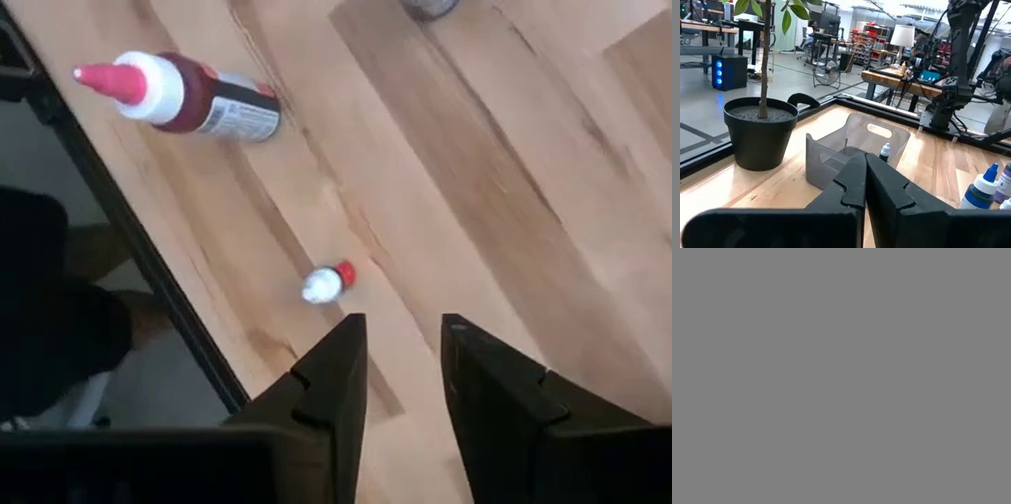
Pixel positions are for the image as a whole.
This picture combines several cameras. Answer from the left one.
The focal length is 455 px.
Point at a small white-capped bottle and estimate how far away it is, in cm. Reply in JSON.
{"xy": [327, 285], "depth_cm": 23.6}
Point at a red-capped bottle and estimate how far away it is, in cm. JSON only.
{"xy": [183, 97], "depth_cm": 18.9}
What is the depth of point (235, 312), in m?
0.298
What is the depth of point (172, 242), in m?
0.304
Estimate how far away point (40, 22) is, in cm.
30.6
